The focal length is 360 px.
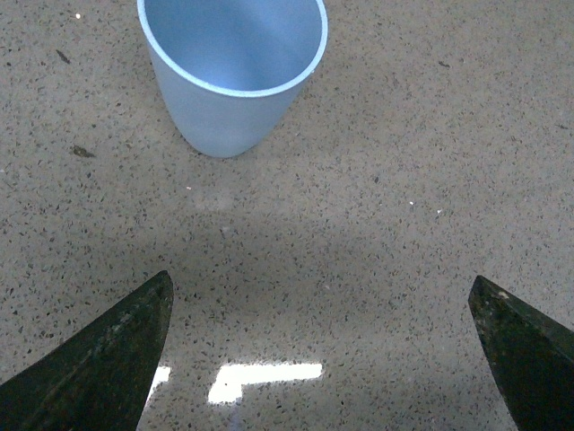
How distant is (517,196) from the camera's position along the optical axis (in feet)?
0.980

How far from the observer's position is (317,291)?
0.775 ft

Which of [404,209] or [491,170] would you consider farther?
[491,170]

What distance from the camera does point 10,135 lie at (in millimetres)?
207

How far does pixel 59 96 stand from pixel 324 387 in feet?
0.803

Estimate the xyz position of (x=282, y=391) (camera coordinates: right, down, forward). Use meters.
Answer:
(-0.003, 0.104, 0.217)

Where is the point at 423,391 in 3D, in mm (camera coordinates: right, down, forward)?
(93, 115, 241)

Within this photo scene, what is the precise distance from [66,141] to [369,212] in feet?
0.661

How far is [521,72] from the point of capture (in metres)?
0.335

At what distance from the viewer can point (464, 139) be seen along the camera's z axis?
0.297 metres

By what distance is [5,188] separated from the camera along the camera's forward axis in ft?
0.658

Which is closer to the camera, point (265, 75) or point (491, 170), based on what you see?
point (265, 75)

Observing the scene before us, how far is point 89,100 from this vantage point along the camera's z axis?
0.224 meters

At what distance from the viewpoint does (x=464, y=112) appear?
30.3 centimetres

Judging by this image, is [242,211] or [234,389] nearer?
[234,389]

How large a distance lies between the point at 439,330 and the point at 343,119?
0.553 ft

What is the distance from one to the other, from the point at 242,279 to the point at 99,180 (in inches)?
4.15

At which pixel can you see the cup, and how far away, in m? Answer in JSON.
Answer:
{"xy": [234, 75], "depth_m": 0.234}
